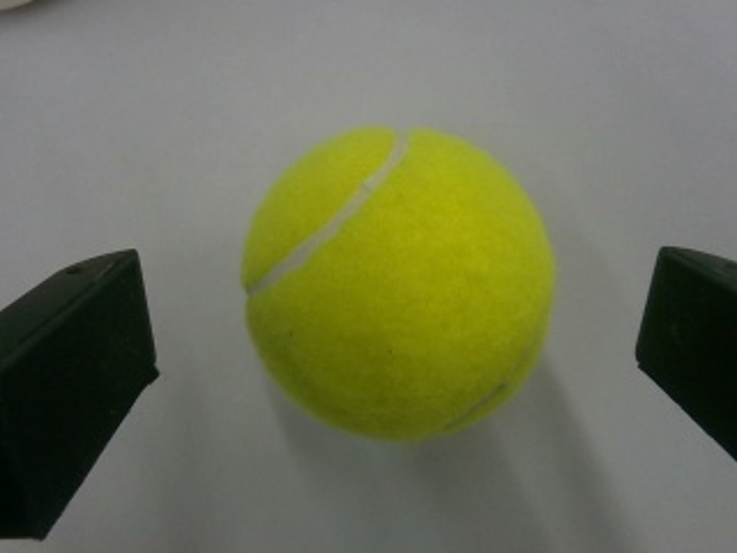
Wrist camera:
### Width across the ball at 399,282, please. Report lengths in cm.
approx. 5.9 centimetres

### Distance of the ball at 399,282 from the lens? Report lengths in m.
approx. 0.080 metres

